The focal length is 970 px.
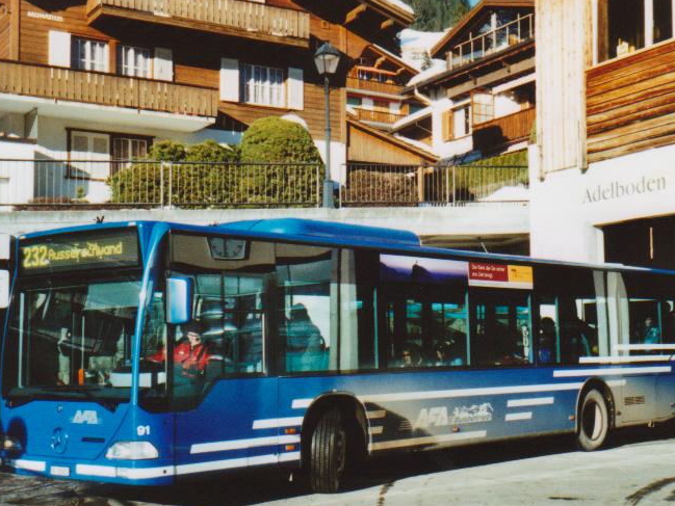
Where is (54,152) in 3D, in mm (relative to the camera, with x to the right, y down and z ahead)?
(-8875, -3168, 30816)

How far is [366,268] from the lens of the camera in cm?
1078

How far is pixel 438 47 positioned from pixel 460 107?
251 inches

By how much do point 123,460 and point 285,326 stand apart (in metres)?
2.12

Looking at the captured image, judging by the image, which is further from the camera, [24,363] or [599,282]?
[599,282]

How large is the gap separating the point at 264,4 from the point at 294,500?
26.9m

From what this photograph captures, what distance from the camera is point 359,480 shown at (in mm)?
11171

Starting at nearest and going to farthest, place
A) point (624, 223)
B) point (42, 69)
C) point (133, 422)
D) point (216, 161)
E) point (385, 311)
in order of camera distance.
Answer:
point (133, 422), point (385, 311), point (624, 223), point (216, 161), point (42, 69)

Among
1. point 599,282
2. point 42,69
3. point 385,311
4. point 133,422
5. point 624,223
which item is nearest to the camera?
point 133,422

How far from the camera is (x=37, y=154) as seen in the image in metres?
30.2

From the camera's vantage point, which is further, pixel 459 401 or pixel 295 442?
pixel 459 401

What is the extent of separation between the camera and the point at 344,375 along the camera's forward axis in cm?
1033

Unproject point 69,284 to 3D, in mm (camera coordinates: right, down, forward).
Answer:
(-2592, 302, 9484)

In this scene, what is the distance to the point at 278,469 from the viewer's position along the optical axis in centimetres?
962

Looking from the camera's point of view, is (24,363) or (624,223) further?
(624,223)

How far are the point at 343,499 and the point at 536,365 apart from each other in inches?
170

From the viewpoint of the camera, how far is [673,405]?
1548cm

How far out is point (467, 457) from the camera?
13.3 metres

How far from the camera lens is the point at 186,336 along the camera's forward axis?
885 cm

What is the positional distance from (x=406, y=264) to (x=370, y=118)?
201 feet

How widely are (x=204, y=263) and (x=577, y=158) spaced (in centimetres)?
1106

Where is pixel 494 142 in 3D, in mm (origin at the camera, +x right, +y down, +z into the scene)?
(7123, -5001, 43844)

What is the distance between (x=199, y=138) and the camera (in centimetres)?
3333
